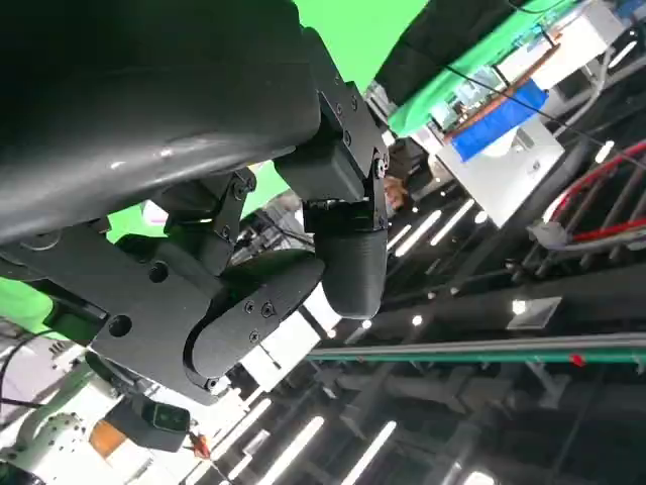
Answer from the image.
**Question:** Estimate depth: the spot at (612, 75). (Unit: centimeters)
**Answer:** 535.1 cm

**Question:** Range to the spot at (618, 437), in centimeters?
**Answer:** 244.4 cm

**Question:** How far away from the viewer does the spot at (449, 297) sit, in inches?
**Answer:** 190.7 in

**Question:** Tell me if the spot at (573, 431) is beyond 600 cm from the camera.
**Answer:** no

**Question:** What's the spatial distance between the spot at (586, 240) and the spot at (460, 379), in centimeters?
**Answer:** 192.1 cm

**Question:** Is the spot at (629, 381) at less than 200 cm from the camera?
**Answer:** no

